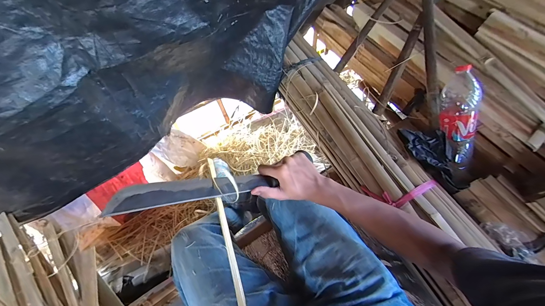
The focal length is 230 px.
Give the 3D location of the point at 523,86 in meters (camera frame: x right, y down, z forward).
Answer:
(0.653, -0.172, 0.608)

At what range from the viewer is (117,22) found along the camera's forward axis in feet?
1.48

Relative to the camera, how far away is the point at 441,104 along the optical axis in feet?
2.15

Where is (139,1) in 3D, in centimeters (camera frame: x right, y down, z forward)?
(-25.3, -28.7, 44.4)

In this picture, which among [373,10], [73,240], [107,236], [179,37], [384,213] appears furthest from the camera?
[107,236]

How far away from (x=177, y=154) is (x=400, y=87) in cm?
95.9

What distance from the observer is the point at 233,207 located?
0.94m

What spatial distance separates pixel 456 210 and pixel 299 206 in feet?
1.22

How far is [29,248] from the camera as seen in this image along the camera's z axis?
0.61m

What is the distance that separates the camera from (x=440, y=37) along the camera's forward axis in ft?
2.29

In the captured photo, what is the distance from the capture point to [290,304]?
488 mm

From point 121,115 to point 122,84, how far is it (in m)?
0.09

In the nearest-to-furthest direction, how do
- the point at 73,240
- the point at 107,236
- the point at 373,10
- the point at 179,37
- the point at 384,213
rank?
the point at 384,213
the point at 179,37
the point at 73,240
the point at 373,10
the point at 107,236

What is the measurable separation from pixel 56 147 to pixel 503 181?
43.12 inches

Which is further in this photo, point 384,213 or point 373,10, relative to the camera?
point 373,10

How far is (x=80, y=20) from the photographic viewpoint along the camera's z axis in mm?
430

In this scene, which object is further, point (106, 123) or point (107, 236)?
point (107, 236)

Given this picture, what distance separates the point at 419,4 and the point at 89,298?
3.840 feet

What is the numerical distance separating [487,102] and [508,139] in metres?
0.12

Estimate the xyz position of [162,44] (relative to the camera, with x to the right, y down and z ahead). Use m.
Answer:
(-0.255, -0.250, 0.541)

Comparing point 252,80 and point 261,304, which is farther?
point 252,80

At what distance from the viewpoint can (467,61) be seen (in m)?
0.69

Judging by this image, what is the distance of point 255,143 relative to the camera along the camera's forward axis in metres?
1.25
